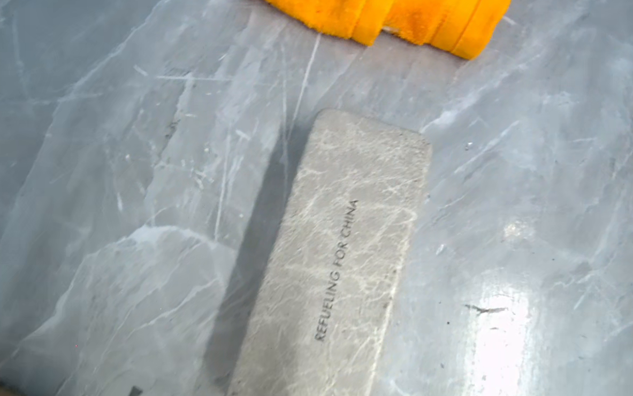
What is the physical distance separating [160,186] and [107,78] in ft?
0.267

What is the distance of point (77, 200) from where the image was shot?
0.705ft

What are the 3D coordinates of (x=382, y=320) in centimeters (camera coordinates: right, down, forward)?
(3.1, 5.5, 16.9)

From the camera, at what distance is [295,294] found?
0.562 ft

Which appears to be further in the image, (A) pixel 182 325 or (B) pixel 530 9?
(B) pixel 530 9

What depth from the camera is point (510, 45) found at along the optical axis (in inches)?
9.80

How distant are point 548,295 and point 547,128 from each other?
0.317 feet

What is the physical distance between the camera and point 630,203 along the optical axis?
223 mm

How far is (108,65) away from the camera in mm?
239

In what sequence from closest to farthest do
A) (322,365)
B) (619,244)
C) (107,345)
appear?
(322,365) → (107,345) → (619,244)

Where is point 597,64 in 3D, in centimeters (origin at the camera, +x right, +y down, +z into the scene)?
(18.0, -8.0, 24.6)

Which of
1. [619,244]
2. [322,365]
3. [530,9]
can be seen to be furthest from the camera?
[530,9]

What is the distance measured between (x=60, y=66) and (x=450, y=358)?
0.299 m

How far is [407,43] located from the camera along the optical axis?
0.249m

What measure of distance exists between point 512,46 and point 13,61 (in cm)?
33.4

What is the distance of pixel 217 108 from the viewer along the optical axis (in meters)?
0.233

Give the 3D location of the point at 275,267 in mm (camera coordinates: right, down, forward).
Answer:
(-20, 32, 174)

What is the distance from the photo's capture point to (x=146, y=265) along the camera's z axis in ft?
0.676

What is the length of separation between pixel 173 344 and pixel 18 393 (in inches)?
3.46

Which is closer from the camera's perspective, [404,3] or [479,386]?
[479,386]

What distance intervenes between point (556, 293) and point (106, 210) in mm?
268

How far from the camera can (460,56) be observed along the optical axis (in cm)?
24.6

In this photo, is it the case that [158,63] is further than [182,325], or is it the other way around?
[158,63]
